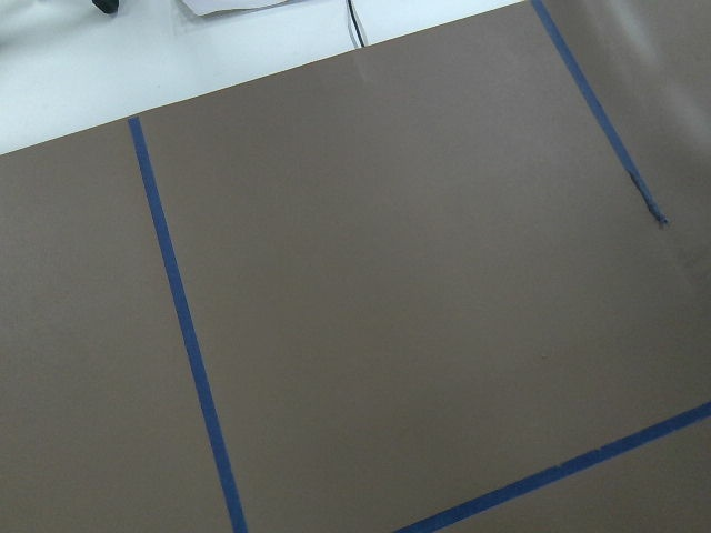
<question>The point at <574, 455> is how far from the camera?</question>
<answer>Somewhere near 39 cm.</answer>
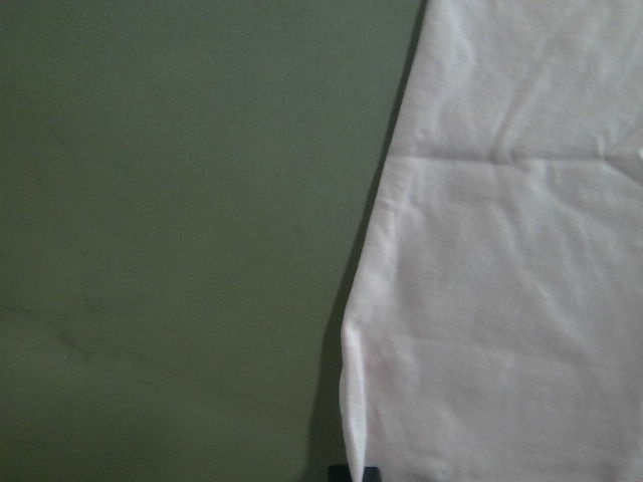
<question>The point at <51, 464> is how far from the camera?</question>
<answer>Somewhere near 16 cm.</answer>
